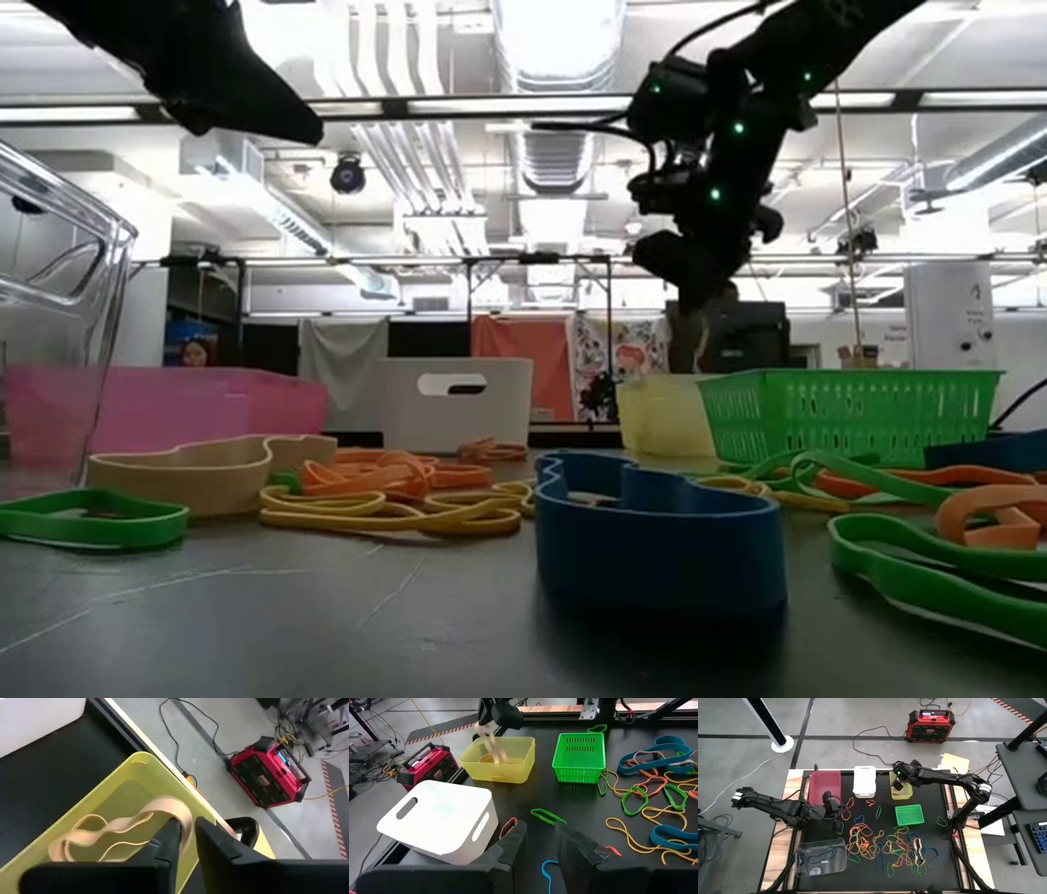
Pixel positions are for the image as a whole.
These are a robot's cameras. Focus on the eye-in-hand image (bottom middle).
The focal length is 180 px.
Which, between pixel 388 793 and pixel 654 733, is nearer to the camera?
pixel 654 733

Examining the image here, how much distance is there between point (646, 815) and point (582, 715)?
16.99 inches

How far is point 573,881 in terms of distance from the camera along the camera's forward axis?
7.5 centimetres

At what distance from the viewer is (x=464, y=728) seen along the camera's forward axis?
9.161ft

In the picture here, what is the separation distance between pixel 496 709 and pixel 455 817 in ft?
0.815

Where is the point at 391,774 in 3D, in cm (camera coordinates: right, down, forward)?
(-166.8, -28.9, 217.8)

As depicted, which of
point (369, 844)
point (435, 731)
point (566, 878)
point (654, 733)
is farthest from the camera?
point (435, 731)

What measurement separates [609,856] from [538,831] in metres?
0.295

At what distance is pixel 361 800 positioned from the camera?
76.78 inches

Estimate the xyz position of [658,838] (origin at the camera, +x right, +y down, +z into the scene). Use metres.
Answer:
(0.223, 0.068, 0.293)

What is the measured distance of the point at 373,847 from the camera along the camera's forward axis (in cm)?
147.1

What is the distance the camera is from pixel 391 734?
303.1 centimetres

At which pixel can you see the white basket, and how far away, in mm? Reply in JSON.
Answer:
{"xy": [442, 826], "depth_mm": 393}

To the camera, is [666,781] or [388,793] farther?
[388,793]

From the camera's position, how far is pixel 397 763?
2382mm

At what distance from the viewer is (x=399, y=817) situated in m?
0.362

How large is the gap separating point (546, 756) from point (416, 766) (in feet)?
4.610

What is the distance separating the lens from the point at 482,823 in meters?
0.313
